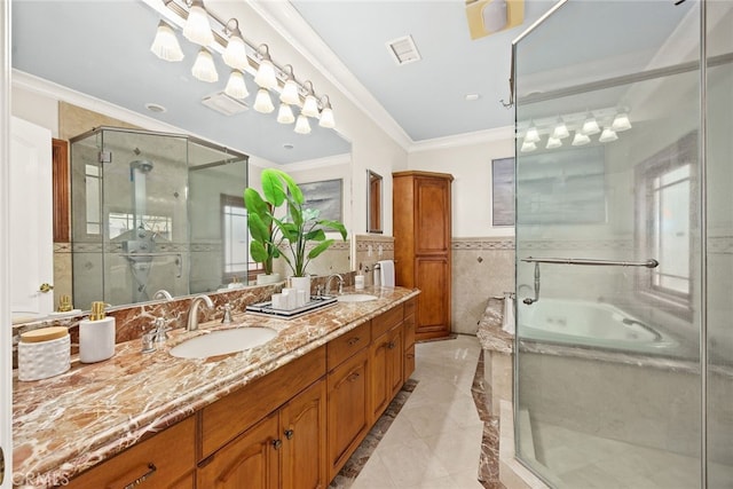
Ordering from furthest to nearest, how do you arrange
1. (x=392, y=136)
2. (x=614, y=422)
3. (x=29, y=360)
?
(x=392, y=136) → (x=614, y=422) → (x=29, y=360)

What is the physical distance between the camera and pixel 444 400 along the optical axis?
2.21 meters

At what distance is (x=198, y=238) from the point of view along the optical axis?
1.35 m

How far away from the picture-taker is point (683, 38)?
116cm

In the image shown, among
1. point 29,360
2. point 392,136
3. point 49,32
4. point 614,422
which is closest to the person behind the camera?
point 29,360

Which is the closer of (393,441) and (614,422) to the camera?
(614,422)

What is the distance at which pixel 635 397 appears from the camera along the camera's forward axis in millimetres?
1354

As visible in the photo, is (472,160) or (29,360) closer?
(29,360)

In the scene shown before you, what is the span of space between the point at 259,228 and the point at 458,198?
292 cm

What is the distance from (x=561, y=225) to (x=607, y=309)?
0.48m

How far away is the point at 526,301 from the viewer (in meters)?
1.56

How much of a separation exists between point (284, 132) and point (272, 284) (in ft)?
3.17

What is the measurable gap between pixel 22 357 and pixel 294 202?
52.4 inches

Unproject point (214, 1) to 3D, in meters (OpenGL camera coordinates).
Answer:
(-0.74, 1.19, -1.41)

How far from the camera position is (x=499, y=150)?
361cm

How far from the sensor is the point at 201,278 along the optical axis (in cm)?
136

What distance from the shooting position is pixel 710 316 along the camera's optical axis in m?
1.10

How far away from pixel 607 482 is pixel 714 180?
4.41 ft

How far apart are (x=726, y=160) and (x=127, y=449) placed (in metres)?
2.00

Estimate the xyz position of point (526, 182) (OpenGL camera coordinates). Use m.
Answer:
(0.86, 0.33, -1.56)

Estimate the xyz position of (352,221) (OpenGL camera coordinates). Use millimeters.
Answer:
(-125, 200, -2514)

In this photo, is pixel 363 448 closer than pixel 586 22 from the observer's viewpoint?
No

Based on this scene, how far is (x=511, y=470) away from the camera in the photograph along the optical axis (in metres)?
1.41
